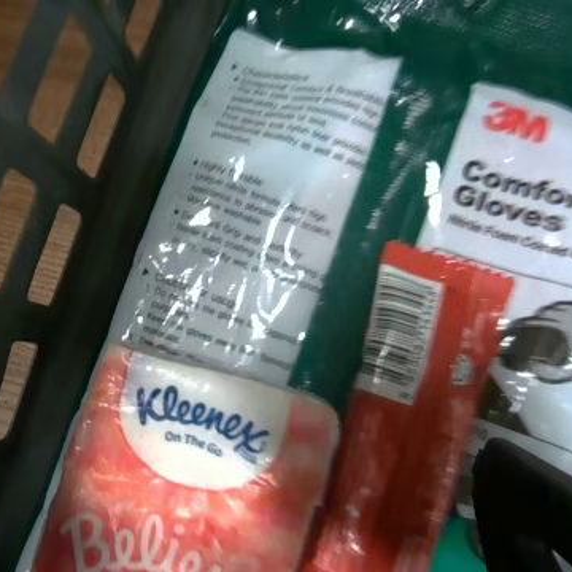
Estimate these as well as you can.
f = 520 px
Give the fingertip-relative position of the small red pack near (440, 299), gripper frame. In inches, please. Answer: right: 2.2 in, up: 0.6 in, forward: 1.6 in
